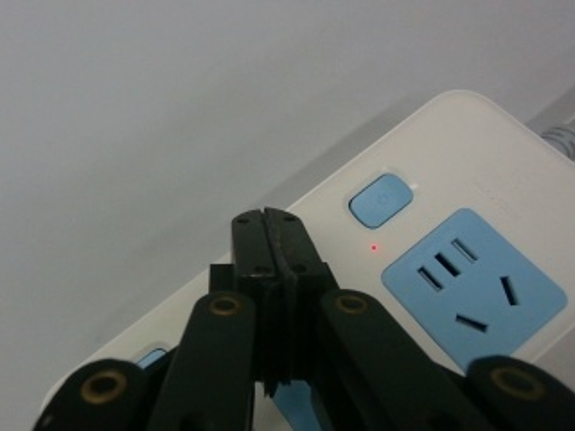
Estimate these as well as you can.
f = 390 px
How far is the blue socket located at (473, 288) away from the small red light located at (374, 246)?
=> The Euclidean distance from the blue socket to the small red light measures 0.028 m.
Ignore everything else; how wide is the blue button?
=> The true width of the blue button is 0.011 m.
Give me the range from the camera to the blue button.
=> The blue button lies at roughly 0.117 m from the camera.
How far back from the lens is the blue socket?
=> The blue socket has a depth from the camera of 0.106 m.
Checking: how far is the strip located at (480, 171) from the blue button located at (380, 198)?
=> A straight line from the strip to the blue button would be 0.032 m long.
